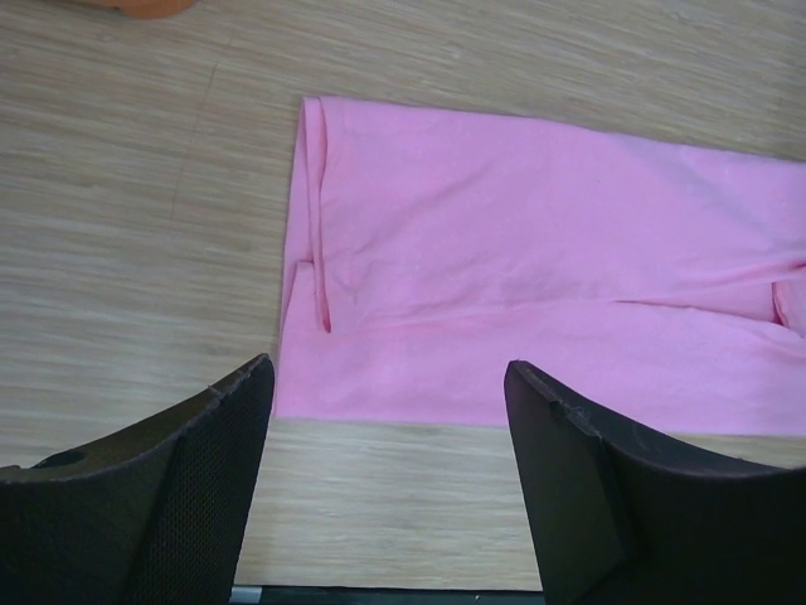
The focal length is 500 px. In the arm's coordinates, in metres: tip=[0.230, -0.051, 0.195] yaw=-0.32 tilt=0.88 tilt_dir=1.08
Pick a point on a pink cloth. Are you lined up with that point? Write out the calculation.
Pink cloth: at (460, 245)
Going straight down, the gripper lands at: (341, 330)
Gap right in the image ≈ 0.084 m
Gap up in the image ≈ 0.057 m
Image right, in the arm's axes = (cos(yaw), sin(yaw)) = (cos(-0.32), sin(-0.32)) = (0.949, -0.315)
Image up, in the arm's axes = (-sin(yaw), cos(yaw)) = (0.315, 0.949)
Move = gap right · image right + gap up · image up = 0.084 · (0.949, -0.315) + 0.057 · (0.315, 0.949) = (0.098, 0.028) m
Goal = tip + move = (0.230, -0.051) + (0.098, 0.028) = (0.328, -0.023) m
Length of the move = √(0.098² + 0.028²) = 0.102 m
Lined up (within 0.02 m)? 0.102 ≥ 0.02, so no
